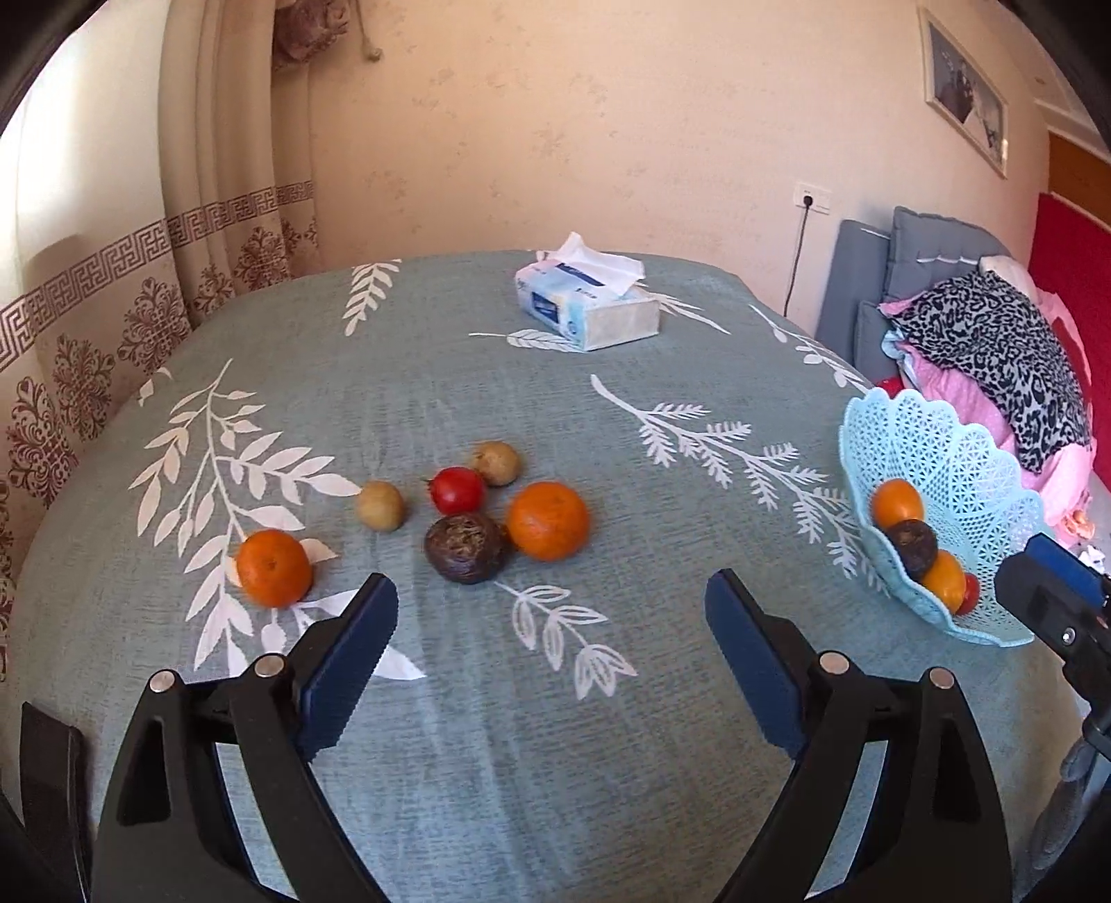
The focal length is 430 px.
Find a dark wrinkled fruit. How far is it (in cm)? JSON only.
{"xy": [464, 547], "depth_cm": 19.0}
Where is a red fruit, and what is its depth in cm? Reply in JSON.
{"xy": [457, 490], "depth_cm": 21.6}
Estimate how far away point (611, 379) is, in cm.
33.5
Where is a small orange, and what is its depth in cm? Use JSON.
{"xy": [271, 562], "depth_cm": 16.2}
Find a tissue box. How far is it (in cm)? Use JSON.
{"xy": [576, 305], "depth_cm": 35.0}
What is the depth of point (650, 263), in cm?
53.8
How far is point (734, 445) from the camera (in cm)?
28.4
